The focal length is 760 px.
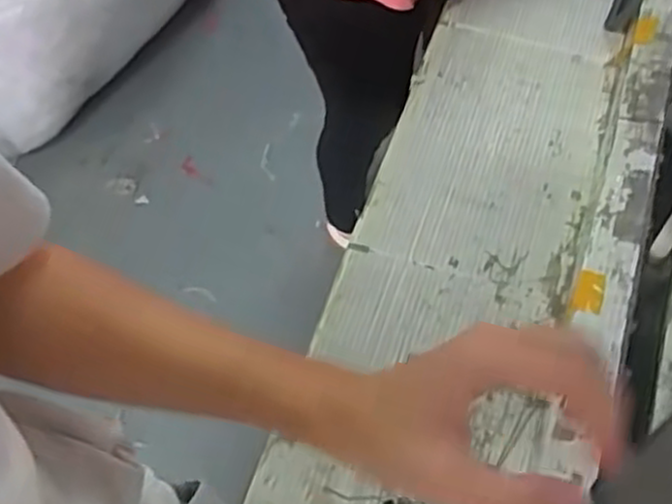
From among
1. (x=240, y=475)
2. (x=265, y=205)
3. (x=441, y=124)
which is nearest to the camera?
(x=240, y=475)

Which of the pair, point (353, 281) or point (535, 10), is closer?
point (353, 281)

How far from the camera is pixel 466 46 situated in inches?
37.61

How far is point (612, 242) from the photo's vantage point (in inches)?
28.29

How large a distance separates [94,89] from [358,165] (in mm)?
1050

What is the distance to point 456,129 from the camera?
89.1cm

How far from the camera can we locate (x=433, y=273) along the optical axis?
805 mm

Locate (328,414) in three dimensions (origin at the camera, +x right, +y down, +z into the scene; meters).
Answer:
(-0.003, 0.076, 0.362)

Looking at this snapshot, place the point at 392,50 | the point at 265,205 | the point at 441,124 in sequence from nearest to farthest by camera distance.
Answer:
the point at 441,124 → the point at 392,50 → the point at 265,205

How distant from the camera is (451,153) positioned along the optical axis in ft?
2.871

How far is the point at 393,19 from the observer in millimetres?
1187

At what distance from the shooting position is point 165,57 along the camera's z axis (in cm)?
211.6

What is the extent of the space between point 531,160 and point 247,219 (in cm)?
109.7

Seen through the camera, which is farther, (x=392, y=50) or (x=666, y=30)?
(x=392, y=50)

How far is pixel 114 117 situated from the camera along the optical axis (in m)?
2.075

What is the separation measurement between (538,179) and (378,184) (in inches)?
7.17

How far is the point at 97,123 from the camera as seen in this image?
2077 mm

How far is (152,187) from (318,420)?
1647 millimetres

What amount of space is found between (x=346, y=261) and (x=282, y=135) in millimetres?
1133

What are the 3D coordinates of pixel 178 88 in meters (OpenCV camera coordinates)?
(-0.422, -0.443, 2.068)

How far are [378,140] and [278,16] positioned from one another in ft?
2.860

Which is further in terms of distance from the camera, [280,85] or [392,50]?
[280,85]

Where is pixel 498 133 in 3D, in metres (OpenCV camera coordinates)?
(0.193, -0.141, 0.884)
